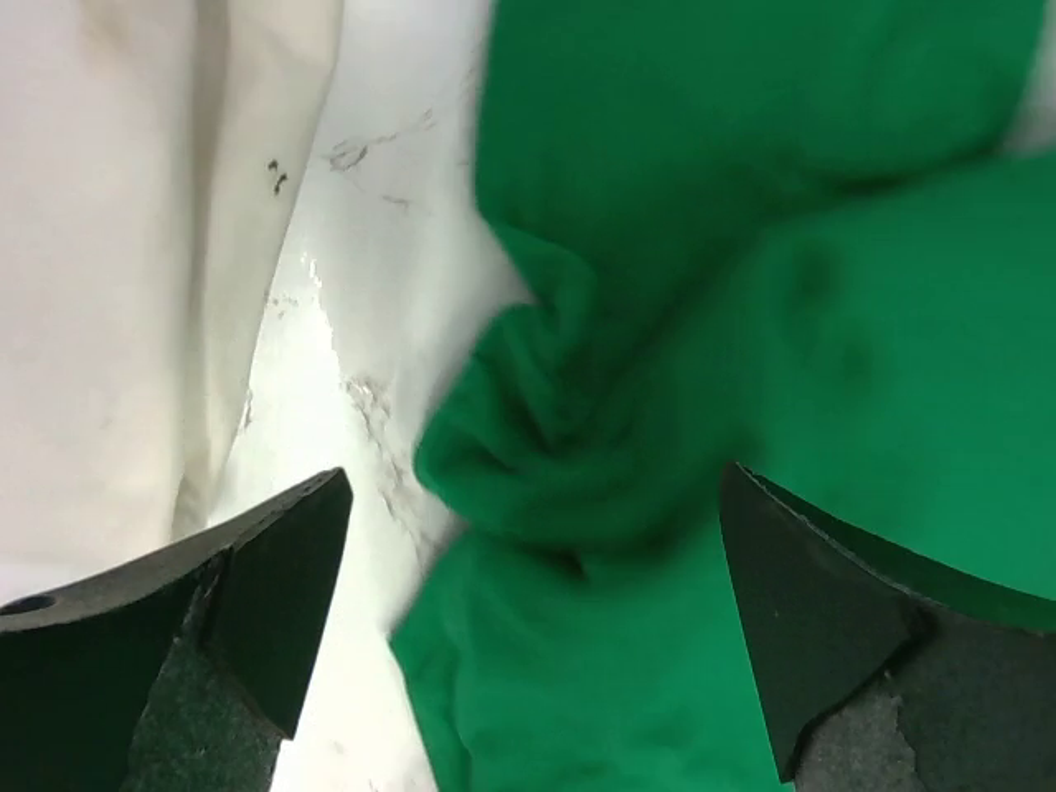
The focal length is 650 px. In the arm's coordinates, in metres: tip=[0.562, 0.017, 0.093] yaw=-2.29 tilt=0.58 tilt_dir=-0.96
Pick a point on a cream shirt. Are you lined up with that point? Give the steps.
Cream shirt: at (132, 248)
Going straight down, the gripper lands at: (499, 388)
Offset right in the picture ≈ -0.097 m
Offset up in the picture ≈ 0.050 m
Picture right, in the arm's axes = (cos(yaw), sin(yaw)) = (cos(-2.29), sin(-2.29)) = (-0.659, -0.752)
Picture up, in the arm's axes = (-sin(yaw), cos(yaw)) = (0.752, -0.659)
Move = offset right × picture right + offset up × picture up = -0.097 × (-0.659, -0.752) + 0.050 × (0.752, -0.659) = (0.102, 0.040) m
Target = tip + move = (0.562, 0.017) + (0.102, 0.040) = (0.664, 0.057) m
Length of the move = √(0.102² + 0.040²) = 0.110 m
Lined up (within 0.02 m)? 0.110 ≥ 0.02, so no
